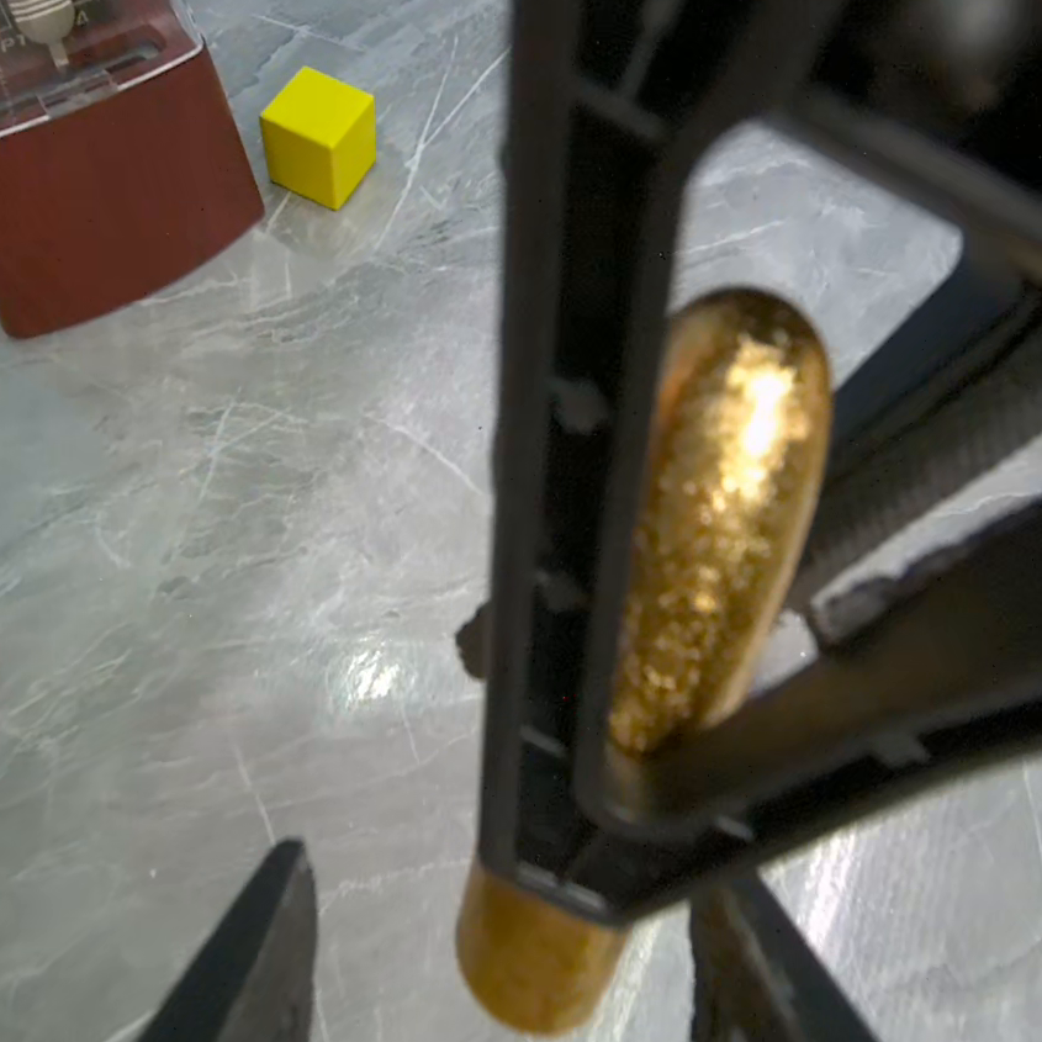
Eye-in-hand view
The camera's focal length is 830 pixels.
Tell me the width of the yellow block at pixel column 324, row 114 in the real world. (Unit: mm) 40
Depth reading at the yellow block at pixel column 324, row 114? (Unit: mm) 288
